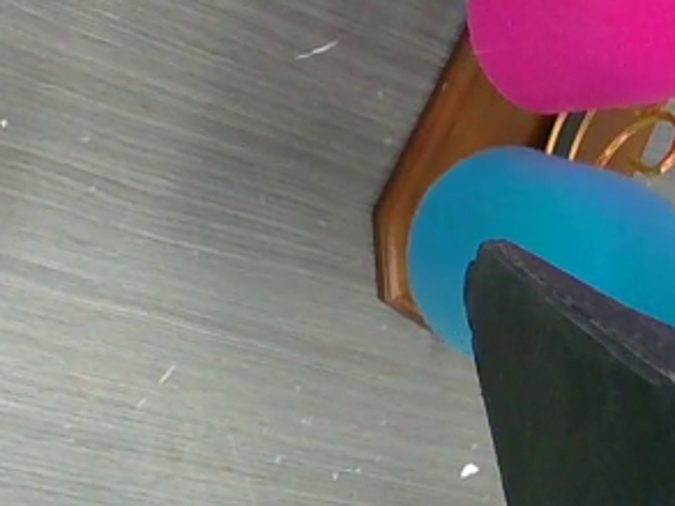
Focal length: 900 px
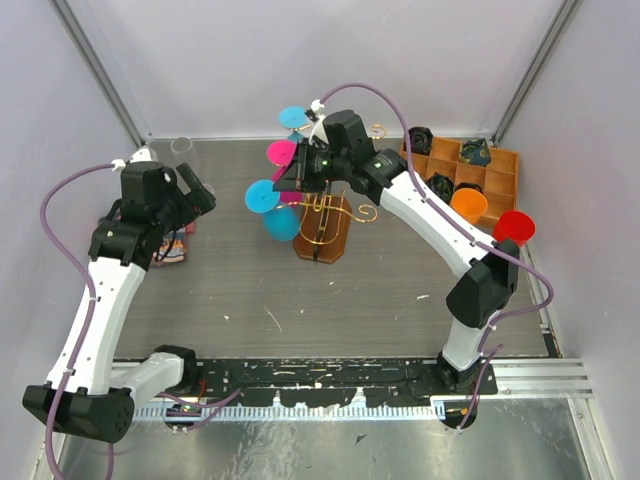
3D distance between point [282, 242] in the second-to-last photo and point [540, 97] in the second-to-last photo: 153 millimetres.
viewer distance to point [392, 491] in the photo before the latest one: 492 millimetres.
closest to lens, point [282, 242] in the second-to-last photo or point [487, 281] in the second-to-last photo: Point [487, 281] in the second-to-last photo.
